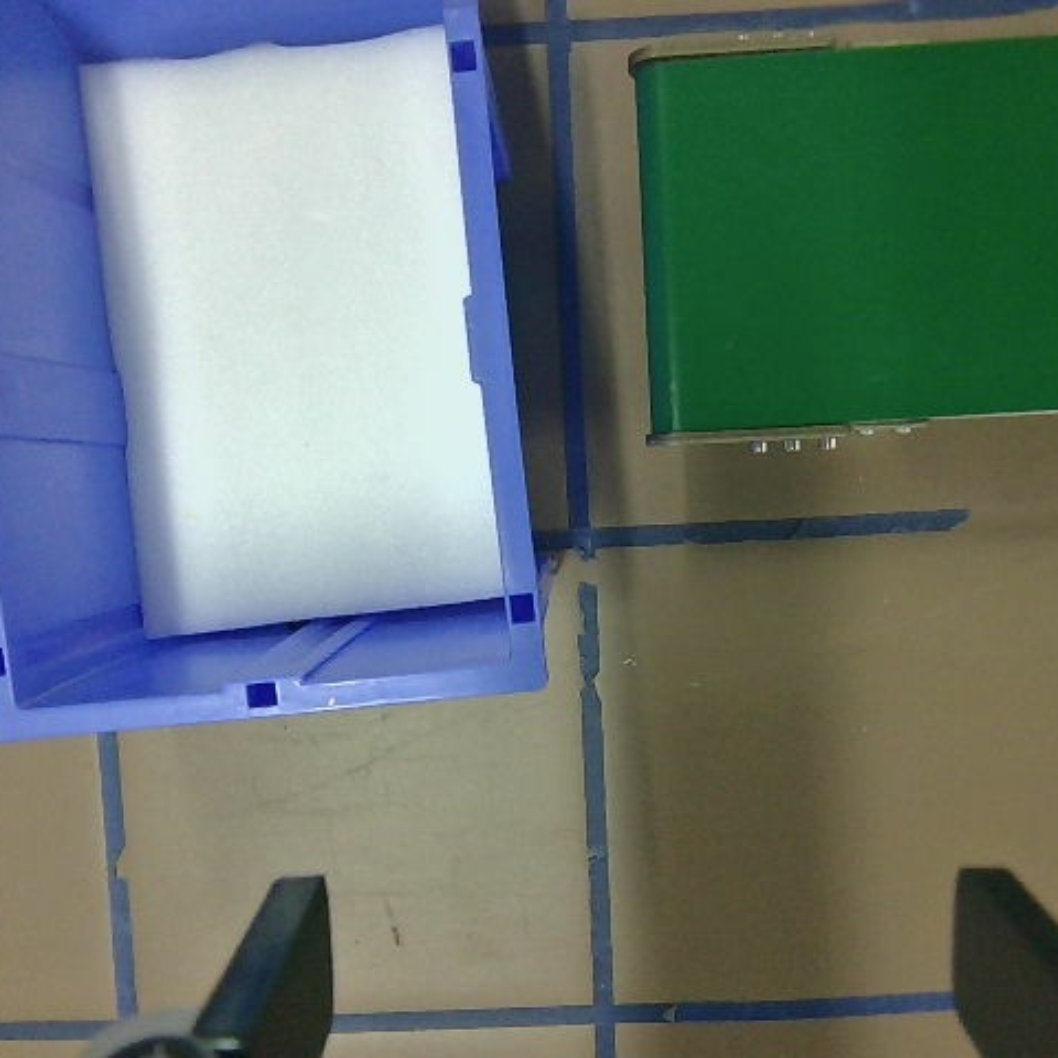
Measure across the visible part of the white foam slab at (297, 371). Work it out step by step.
Actual size: about 25.1 cm
Edge pixels: (262, 47), (325, 617)
Size in pixels = sqrt((325 - 262)^2 + (617 - 47)^2) = 573 px
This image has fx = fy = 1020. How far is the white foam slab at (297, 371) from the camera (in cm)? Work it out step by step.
Distance from the camera = focal length * actual size / size in pixels = 1020 * 25.1 / 573 = 44.7 cm
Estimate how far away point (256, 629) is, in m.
0.470
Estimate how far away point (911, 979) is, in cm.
50.1
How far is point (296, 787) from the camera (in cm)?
50.5
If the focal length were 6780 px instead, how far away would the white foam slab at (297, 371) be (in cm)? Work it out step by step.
Distance from the camera = focal length * actual size / size in pixels = 6780 * 25.1 / 573 = 297.0 cm
